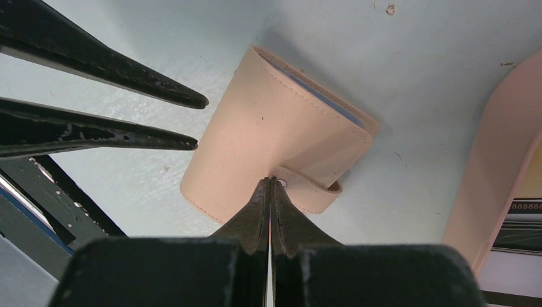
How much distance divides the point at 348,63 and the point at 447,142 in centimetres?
6.8

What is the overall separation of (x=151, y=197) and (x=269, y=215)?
145 millimetres

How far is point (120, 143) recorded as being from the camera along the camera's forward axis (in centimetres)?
8.5

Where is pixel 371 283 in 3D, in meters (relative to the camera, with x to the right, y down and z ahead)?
(0.011, 0.014, 0.030)

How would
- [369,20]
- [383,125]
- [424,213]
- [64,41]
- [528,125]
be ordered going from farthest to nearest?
[424,213] → [383,125] → [369,20] → [528,125] → [64,41]

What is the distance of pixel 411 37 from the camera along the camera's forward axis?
0.12 metres

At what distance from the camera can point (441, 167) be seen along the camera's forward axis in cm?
15.1

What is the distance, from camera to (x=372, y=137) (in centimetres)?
14.7

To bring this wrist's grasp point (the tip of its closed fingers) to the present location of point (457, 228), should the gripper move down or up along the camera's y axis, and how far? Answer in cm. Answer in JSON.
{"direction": "down", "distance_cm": 2.3}

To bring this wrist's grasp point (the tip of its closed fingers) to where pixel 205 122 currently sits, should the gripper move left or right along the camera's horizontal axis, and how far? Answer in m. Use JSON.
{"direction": "left", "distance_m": 0.039}

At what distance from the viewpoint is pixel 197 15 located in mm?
136

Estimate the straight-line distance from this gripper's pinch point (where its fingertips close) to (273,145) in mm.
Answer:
22

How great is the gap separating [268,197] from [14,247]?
0.32 m

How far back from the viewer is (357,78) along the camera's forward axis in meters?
0.14

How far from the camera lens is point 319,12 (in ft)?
0.41

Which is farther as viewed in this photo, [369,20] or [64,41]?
[369,20]

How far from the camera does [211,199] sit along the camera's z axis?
0.17m

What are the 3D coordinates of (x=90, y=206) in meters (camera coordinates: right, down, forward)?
(-0.154, 0.044, 0.230)

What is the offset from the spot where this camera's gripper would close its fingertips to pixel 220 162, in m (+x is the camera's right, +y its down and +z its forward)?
(-0.029, -0.012, 0.011)

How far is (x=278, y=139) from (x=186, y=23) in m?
0.07

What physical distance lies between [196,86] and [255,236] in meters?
0.11

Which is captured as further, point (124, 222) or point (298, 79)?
point (124, 222)

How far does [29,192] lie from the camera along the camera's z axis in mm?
233

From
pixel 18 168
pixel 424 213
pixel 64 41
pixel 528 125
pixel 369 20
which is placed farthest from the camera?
pixel 18 168

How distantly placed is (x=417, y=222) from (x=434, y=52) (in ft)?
0.34

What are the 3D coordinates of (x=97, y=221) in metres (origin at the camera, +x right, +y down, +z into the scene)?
(-0.153, 0.059, 0.237)

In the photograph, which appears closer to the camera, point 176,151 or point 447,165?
point 447,165
